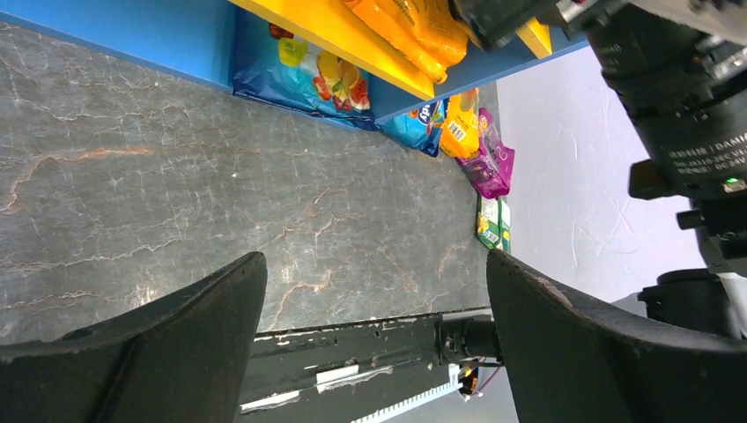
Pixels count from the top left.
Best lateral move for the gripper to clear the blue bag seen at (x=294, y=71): right.
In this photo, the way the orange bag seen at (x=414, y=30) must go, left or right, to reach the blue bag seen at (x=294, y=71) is left.
